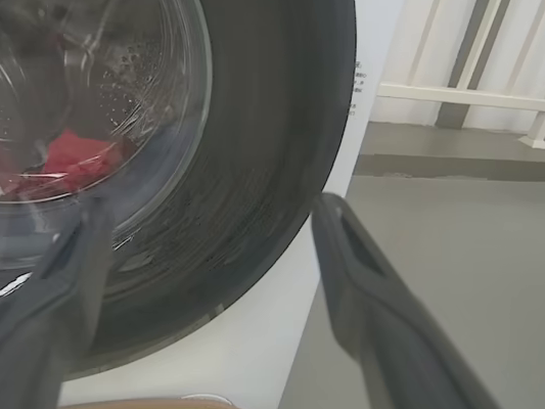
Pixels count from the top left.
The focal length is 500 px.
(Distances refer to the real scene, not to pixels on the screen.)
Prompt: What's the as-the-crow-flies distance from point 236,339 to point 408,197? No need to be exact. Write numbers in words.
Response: One thousand forty-five millimetres

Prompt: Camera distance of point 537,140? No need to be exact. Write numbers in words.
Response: One thousand seven hundred twenty-nine millimetres

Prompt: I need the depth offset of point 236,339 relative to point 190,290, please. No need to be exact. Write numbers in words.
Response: One hundred nineteen millimetres

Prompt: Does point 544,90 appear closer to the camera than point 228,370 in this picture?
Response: No

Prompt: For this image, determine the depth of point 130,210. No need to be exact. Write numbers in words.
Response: Four hundred twenty-one millimetres

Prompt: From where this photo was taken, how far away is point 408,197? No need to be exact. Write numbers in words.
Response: One thousand four hundred seventy-two millimetres

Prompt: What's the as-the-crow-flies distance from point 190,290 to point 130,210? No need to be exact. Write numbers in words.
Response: Eighty-six millimetres

